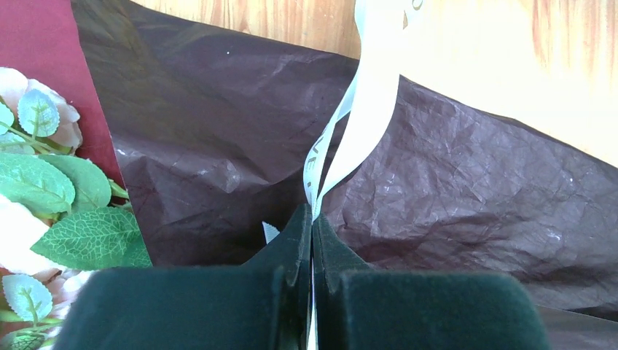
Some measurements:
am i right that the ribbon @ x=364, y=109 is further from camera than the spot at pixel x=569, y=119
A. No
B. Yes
A.
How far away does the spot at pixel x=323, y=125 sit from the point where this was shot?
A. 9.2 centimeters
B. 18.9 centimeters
B.
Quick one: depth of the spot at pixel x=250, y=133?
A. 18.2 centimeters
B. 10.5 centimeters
A.
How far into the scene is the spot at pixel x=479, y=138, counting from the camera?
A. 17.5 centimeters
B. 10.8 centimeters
A.
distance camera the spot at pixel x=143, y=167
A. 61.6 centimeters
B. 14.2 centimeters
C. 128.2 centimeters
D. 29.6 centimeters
B.
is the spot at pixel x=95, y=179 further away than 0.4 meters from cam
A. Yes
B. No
B.
